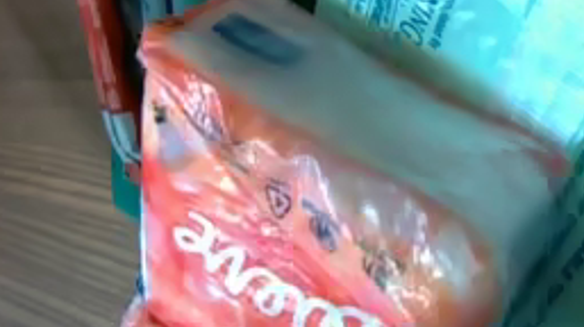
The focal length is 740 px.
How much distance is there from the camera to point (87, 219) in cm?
37.7

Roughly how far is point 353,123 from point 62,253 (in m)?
0.341

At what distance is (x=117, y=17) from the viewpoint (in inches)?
11.05

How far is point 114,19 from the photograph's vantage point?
279 mm

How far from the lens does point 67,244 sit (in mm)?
398

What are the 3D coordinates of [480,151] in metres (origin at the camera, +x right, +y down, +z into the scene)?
(0.022, -0.001, 0.084)

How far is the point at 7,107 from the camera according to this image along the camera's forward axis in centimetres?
38.7

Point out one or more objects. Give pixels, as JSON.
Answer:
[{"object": "orange Kleenex tissue pack", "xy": [307, 232]}]

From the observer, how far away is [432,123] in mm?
87

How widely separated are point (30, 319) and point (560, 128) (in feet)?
1.373

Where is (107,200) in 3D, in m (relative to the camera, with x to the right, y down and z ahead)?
(-0.082, 0.016, 0.361)

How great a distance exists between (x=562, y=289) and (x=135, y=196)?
0.826ft

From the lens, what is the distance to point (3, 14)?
0.361 metres

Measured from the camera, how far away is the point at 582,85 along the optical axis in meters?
0.079
